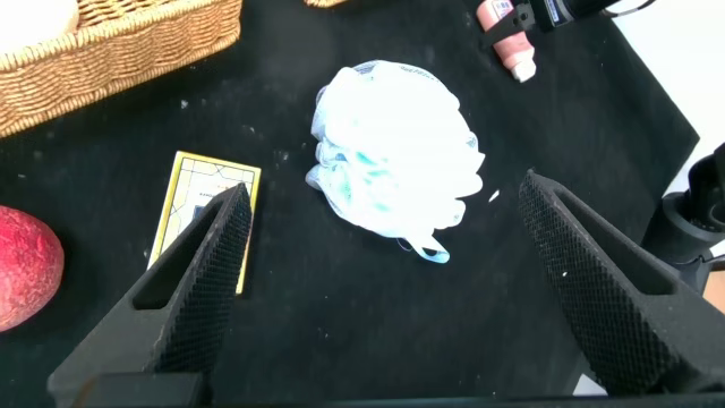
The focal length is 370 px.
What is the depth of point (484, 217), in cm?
38.9
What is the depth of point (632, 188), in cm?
51.4
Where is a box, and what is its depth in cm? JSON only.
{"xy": [209, 180], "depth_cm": 27.2}
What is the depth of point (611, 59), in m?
0.598
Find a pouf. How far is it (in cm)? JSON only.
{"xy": [395, 135], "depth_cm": 26.0}
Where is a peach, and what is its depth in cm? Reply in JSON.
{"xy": [23, 266], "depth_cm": 18.3}
